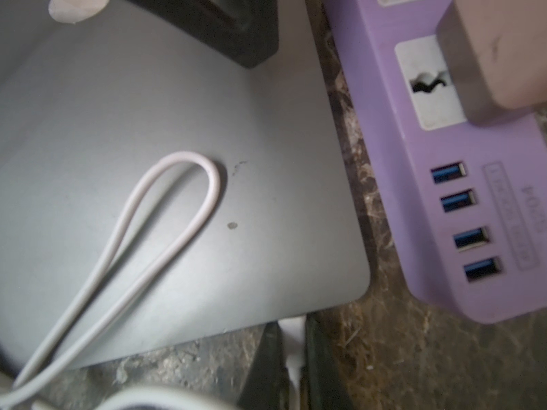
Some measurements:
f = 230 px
**Question:** Say the depth of the white charger plug at pixel (290,352). Use mm. A rough figure will do. Answer in JSON.
**Answer:** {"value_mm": 91}

**Question:** Quick one: depth of the spot at pixel (539,350), in mm? A rough figure will do. Answer in JSON.
**Answer:** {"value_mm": 89}

**Question:** Is the gap between the camera and the spot at pixel (218,256) smaller than 200 mm? Answer in JSON.
**Answer:** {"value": true}

